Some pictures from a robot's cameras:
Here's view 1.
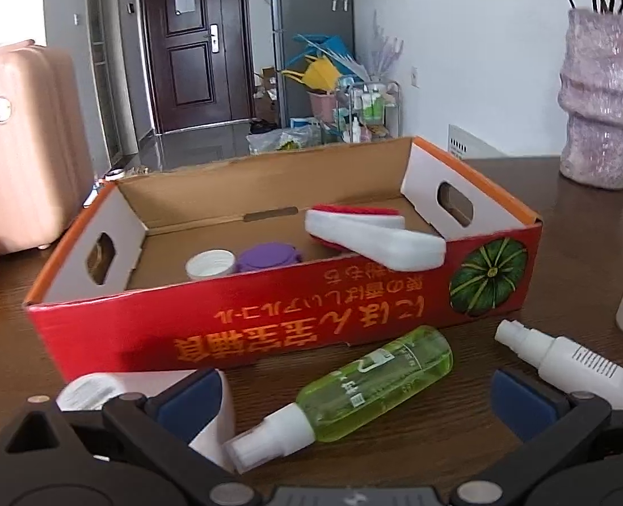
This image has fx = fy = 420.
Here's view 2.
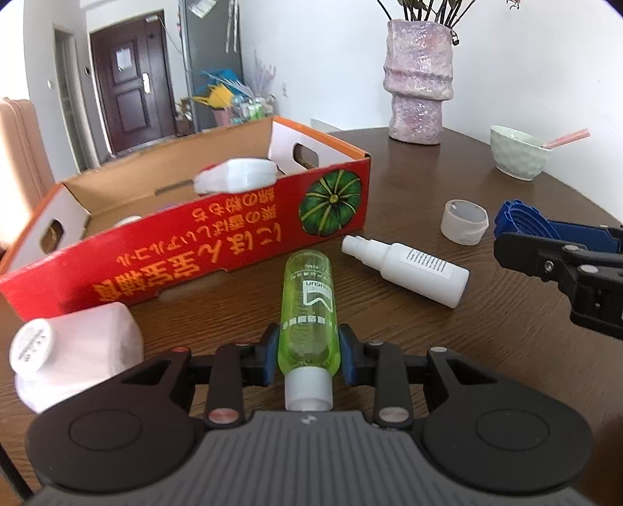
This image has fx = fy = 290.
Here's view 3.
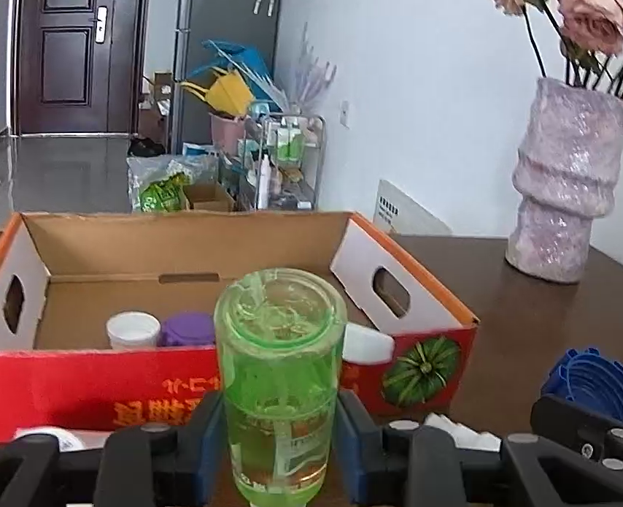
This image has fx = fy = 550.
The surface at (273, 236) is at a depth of 53 cm.
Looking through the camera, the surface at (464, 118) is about 124 cm away.
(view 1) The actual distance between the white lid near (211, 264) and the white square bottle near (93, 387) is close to 17 cm.
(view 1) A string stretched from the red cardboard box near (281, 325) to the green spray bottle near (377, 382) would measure 7 cm.
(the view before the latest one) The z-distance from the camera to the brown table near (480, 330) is 17 cm.
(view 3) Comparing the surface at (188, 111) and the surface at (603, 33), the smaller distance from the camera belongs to the surface at (603, 33).
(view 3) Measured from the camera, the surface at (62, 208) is 283 cm away.
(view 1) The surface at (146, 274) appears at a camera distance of 37 cm.
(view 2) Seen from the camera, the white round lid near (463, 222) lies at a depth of 23 cm.
